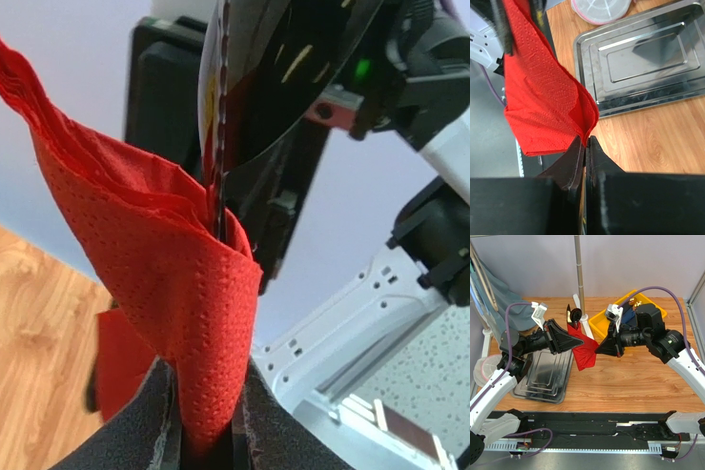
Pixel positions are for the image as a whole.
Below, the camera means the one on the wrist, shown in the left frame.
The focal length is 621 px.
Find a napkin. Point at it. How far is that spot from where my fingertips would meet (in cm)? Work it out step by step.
Where the fingertips would meet: pixel (208, 367), depth ≈ 14.9 cm
Napkin: pixel (166, 256), depth ≈ 11.1 cm
Forward = object depth - fingertip depth = 11.1 - 14.9 = -3.8 cm
Right of the fingertips ≈ -0.7 cm
Down from the fingertips ≈ -2.5 cm
Straight-line distance = √(forward² + right² + down²) = √((-3.8)² + (-0.7)² + (-2.5)²) = 4.6 cm
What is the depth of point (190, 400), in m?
0.110
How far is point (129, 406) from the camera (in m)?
0.105
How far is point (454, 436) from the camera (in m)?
2.752
